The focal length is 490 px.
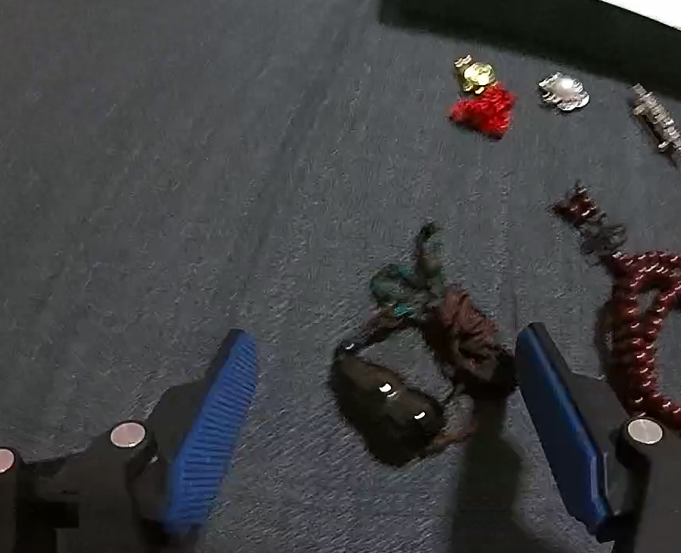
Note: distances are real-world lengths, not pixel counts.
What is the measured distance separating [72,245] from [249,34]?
0.12 meters

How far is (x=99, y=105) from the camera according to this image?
6.47 inches

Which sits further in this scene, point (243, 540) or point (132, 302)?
point (132, 302)

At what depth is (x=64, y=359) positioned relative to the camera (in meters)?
0.12

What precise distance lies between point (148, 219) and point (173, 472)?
3.61 inches

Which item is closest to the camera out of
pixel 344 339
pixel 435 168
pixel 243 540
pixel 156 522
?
pixel 156 522

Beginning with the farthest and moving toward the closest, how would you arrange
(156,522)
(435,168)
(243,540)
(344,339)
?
(435,168) → (344,339) → (243,540) → (156,522)

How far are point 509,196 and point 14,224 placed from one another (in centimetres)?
17.3

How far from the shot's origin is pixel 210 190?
150 mm

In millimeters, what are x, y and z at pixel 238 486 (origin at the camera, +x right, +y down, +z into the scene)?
(-26, 53, 113)

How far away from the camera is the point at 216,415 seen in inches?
3.64

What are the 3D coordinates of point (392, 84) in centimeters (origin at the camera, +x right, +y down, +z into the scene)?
(2.0, -7.4, 17.7)

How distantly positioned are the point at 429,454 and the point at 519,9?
18.5cm

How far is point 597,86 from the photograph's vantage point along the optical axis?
0.19m

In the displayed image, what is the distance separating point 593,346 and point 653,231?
0.06 m

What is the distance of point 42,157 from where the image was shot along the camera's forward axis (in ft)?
0.50

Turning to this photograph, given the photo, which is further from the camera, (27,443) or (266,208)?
(266,208)

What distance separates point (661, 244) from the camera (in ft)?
0.50

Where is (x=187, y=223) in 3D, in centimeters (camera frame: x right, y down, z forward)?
(-4.7, -1.5, 14.4)

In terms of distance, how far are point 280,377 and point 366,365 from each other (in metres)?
0.02

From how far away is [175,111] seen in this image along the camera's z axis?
164mm

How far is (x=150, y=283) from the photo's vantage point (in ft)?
0.44
